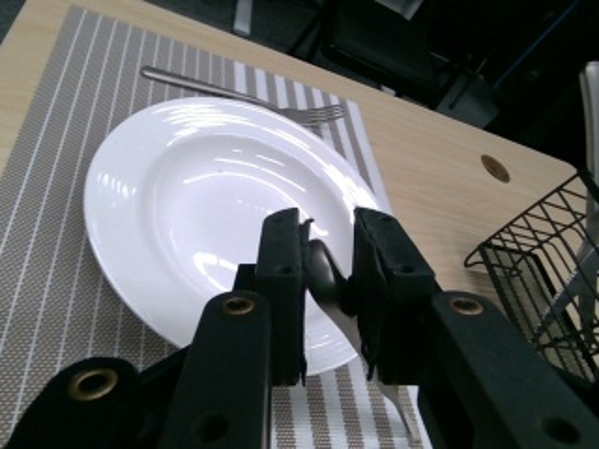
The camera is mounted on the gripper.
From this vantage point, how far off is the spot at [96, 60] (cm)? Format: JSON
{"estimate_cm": 32.6}
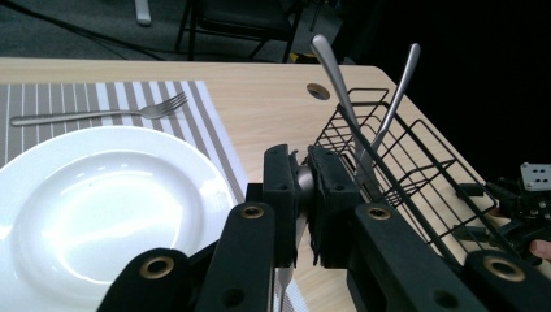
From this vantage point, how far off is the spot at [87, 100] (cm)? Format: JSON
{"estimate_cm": 35.8}
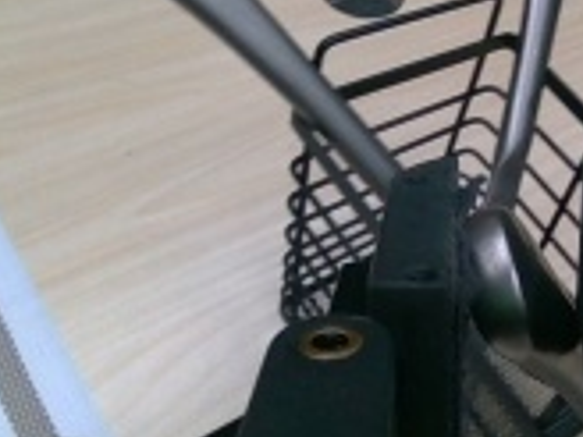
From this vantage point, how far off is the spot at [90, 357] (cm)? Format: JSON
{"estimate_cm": 30.8}
